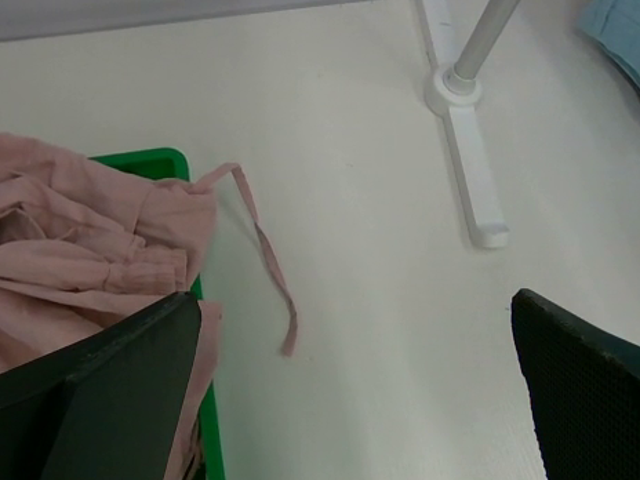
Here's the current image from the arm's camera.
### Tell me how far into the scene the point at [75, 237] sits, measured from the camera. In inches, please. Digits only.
15.2

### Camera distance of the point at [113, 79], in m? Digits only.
0.569

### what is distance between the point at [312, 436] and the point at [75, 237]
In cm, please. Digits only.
23.6

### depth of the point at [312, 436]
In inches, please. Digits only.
17.1

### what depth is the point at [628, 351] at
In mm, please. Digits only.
96

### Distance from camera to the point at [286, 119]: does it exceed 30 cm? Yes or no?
yes

